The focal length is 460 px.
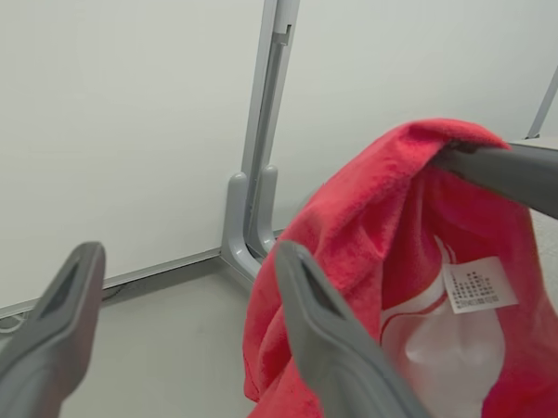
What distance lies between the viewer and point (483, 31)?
1149mm

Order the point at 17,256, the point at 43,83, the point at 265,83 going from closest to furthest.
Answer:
the point at 43,83, the point at 17,256, the point at 265,83

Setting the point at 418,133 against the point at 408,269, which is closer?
the point at 418,133

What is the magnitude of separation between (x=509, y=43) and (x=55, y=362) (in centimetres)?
139.9

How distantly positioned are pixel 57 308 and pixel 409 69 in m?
1.060

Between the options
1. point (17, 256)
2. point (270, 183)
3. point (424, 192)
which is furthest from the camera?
point (270, 183)

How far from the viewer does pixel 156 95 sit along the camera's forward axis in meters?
0.664

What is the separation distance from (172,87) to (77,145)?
16.8 cm

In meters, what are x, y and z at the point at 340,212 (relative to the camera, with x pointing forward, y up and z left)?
(0.177, -0.002, -0.022)

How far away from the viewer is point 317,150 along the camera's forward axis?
3.175 ft

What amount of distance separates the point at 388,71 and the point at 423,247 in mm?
854

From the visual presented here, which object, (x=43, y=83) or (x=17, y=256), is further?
(x=17, y=256)

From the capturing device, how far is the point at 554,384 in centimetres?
22.2

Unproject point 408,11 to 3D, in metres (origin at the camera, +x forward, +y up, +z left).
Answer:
(0.952, 0.389, -0.251)

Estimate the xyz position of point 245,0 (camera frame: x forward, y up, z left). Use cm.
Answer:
(69.9, 31.8, 5.2)

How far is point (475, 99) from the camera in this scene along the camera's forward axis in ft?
4.186

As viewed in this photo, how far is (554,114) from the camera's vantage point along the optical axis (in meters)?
1.535

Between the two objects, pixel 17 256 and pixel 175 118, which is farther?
pixel 175 118

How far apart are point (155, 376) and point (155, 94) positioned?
43.6 cm

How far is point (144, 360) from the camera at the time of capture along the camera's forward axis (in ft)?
2.323

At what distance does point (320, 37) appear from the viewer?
833mm

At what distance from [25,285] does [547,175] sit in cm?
69.0

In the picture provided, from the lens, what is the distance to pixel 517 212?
0.665 ft
